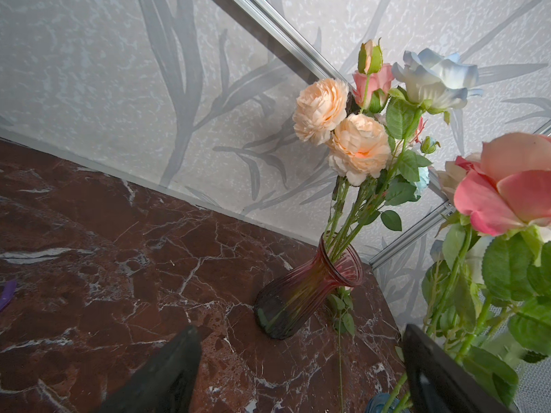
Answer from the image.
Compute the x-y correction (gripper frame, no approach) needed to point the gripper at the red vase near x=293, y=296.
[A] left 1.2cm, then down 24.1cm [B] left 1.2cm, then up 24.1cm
A
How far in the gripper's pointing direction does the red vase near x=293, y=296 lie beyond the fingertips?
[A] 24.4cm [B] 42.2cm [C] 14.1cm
A
